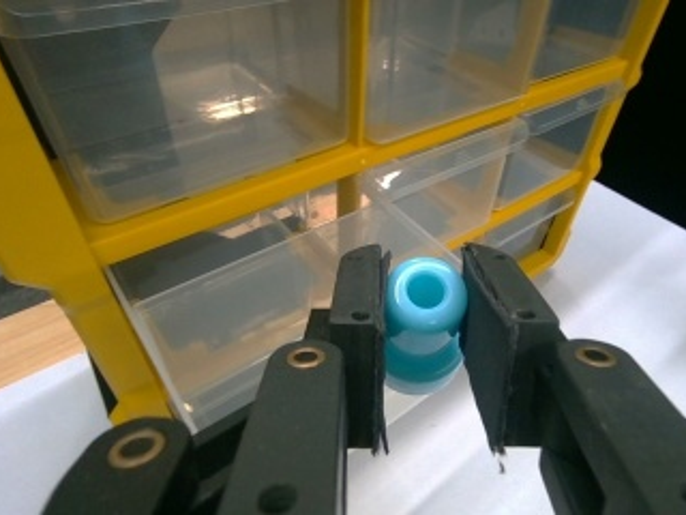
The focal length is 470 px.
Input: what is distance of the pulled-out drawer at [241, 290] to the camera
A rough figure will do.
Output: ~198 mm
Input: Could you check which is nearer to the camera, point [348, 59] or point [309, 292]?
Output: point [348, 59]
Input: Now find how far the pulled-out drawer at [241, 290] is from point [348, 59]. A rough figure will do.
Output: ~106 mm
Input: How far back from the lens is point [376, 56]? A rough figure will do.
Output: ~194 mm
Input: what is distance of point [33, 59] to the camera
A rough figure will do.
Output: ~131 mm
